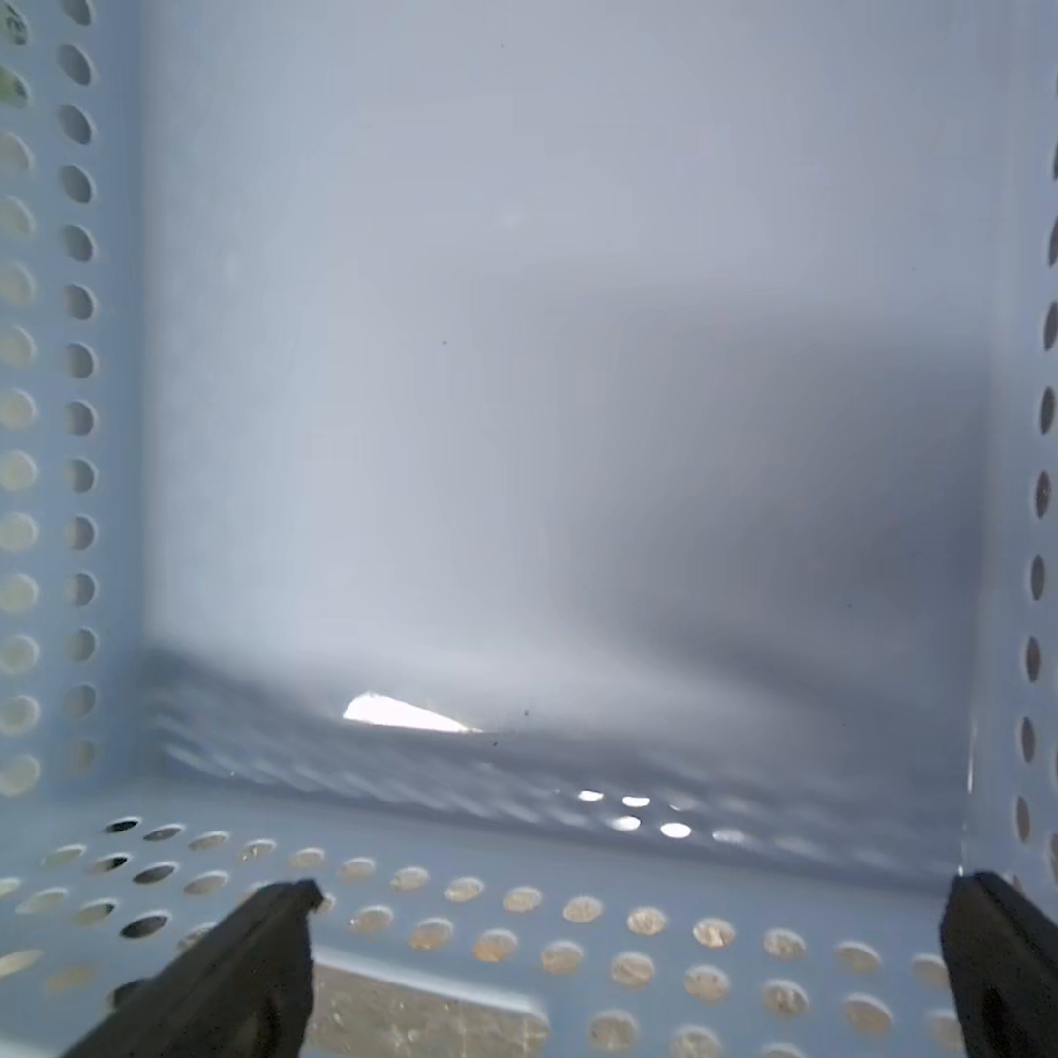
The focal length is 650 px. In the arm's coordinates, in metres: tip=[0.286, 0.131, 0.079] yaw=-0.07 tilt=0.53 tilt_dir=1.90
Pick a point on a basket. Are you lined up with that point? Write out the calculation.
Basket: pixel (743, 408)
Spot straight below the gripper: (690, 787)
Gap right in the picture ≈ 0.014 m
Gap up in the picture ≈ 0.087 m
Picture right, in the arm's axes = (cos(yaw), sin(yaw)) = (cos(-0.07), sin(-0.07)) = (0.998, -0.070)
Picture up, in the arm's axes = (-sin(yaw), cos(yaw)) = (0.070, 0.998)
Move = gap right × picture right + gap up × picture up = 0.014 × (0.998, -0.070) + 0.087 × (0.070, 0.998) = (0.020, 0.086) m
New position = tip + move = (0.286, 0.131) + (0.020, 0.086) = (0.306, 0.217) m
Length of the move = √(0.020² + 0.086²) = 0.088 m
Lined up (within 0.02 m)? 0.088 ≥ 0.02, so no
